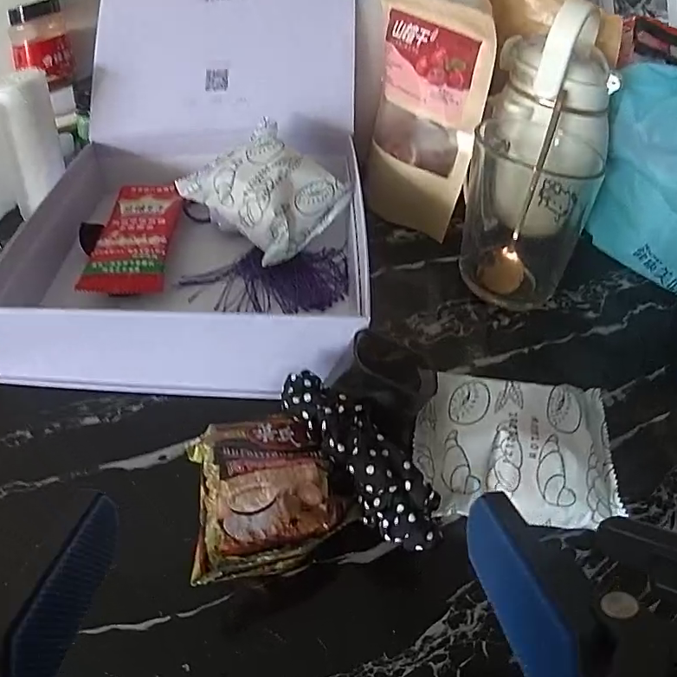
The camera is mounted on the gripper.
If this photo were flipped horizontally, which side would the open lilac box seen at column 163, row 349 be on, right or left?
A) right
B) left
A) right
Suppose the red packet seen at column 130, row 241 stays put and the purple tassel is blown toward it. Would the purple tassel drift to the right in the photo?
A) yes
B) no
B) no
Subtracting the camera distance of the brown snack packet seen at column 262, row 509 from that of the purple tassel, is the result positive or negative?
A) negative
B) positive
B) positive
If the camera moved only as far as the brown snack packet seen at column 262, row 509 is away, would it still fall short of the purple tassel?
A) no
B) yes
B) yes
